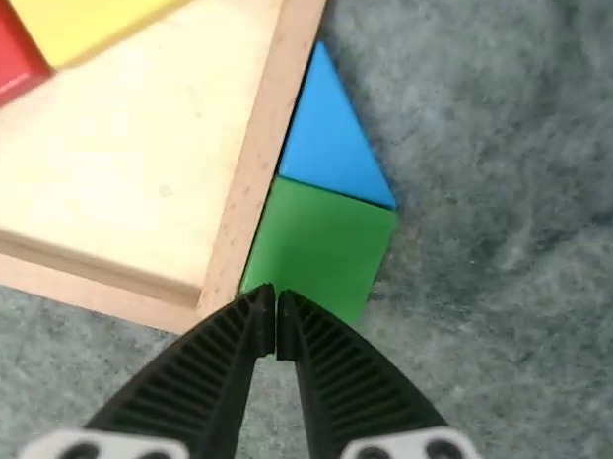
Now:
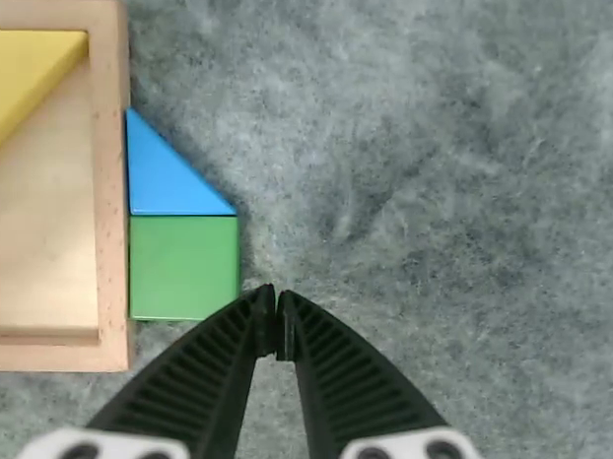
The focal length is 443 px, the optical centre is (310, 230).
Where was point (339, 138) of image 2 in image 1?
[538, 153]
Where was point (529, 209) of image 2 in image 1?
out of view
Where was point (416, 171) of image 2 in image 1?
[606, 218]
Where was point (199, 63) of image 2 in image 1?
[414, 7]
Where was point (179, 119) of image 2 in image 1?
[363, 70]
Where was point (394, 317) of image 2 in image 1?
[514, 363]
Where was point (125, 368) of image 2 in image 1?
hidden
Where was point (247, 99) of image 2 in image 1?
[454, 73]
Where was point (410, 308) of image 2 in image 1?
[534, 358]
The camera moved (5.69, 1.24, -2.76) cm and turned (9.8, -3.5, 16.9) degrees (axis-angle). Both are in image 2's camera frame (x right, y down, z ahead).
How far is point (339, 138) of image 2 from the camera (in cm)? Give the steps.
Match in image 1: (538, 153)
Lens distortion: small
With the camera's turn undone = (538, 153) rotated by (-9.8, 3.5, -16.9) degrees = (544, 160)
Disparity in x = 544 - 339 = 205 px
Pixels from centre = 544 - 310 = 234 px
Depth = (focal length * move right - pixels from centre * move ahead) / disparity = (443 * 5.69 - 234 * (-2.76)) / 205 = (2520.67 - (-645.84)) / 205 = 3166.51 / 205 = 15.4 cm
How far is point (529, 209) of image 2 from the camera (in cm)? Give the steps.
Match in image 1: out of view, so can't triangulate
Estimated depth ~ 15.6 cm
